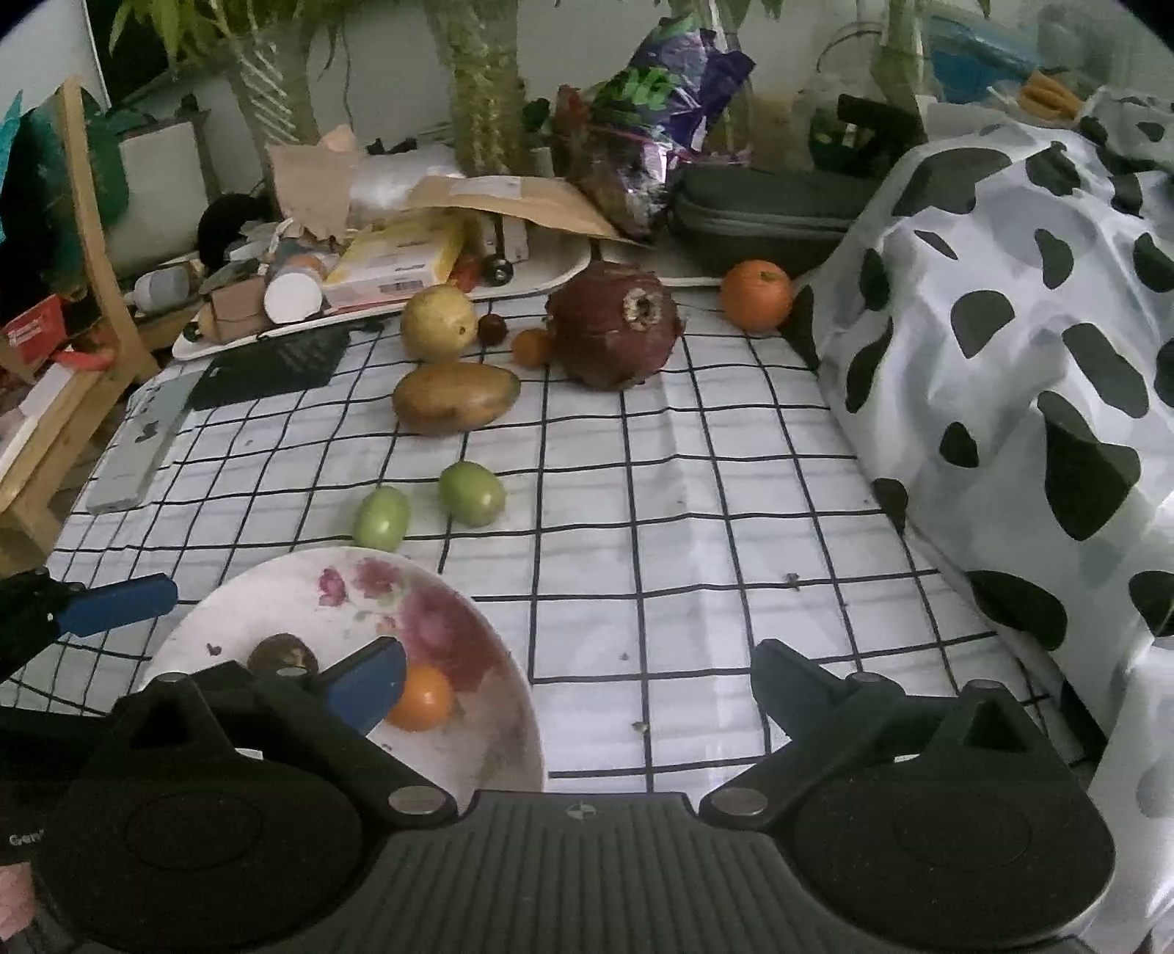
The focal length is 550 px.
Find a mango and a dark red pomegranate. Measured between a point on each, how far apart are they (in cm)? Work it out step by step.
Mango: pixel (455, 396), depth: about 29.1 cm
Dark red pomegranate: pixel (612, 326), depth: about 28.3 cm
Gap in the image plane: about 9.3 cm
Depth gap = 29.1 - 28.3 = 0.8 cm
Total distance = sqrt(gap in the image plane^2 + depth gap^2) = sqrt(9.3^2 + 0.8^2) = 9.3 cm
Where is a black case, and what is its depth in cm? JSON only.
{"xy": [770, 213], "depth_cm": 32.6}
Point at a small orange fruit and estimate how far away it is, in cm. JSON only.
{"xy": [418, 698], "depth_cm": 18.6}
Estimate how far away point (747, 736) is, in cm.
19.1
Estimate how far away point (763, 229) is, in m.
0.331
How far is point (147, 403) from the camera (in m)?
0.381
